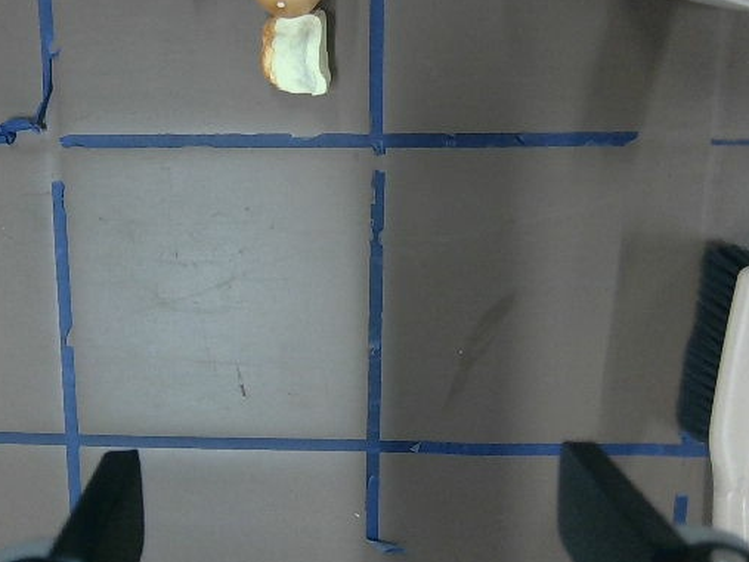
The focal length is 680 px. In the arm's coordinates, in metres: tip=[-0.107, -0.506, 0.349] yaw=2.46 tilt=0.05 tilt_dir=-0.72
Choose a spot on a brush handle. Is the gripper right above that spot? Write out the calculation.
Brush handle: at (736, 420)
Spot straight below the gripper: (334, 243)
Offset right in the picture ≈ 0.267 m
Offset up in the picture ≈ -0.115 m
Picture right, in the arm's axes = (cos(yaw), sin(yaw)) = (cos(2.46), sin(2.46)) = (-0.777, 0.630)
Picture up, in the arm's axes = (-sin(yaw), cos(yaw)) = (-0.630, -0.777)
Move = offset right × picture right + offset up × picture up = 0.267 × (-0.777, 0.630) + (-0.115) × (-0.630, -0.777) = (-0.135, 0.258) m
Goal = tip + move = (-0.107, -0.506) + (-0.135, 0.258) = (-0.242, -0.248) m
Length of the move = √((-0.135)² + 0.258²) = 0.291 m
Lined up (within 0.02 m)? 0.291 ≥ 0.02, so no
